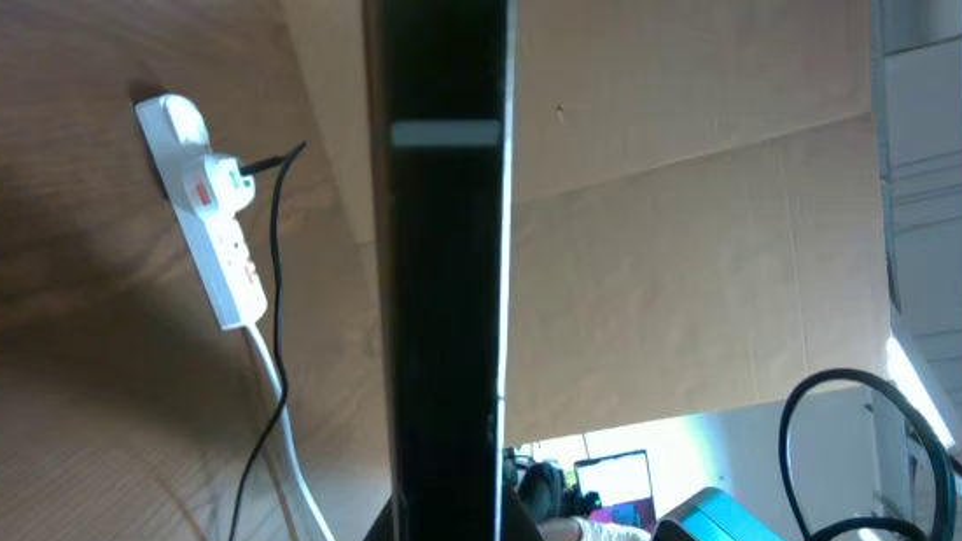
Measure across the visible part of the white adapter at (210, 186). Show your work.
Real size ~ 20.5 cm
Edges: (174, 95), (261, 314)
Size in the image = sqrt((261 - 174)**2 + (314 - 95)**2) = 236 px
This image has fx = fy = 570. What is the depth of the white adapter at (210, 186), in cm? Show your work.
Distance = focal length * real size / size in the image = 570 * 20.5 / 236 = 49.5 cm
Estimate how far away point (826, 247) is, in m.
0.843
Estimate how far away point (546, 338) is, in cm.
94.2
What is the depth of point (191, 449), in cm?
44.7
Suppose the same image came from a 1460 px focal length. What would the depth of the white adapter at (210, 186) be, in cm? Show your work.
Distance = focal length * real size / size in the image = 1460 * 20.5 / 236 = 126.8 cm
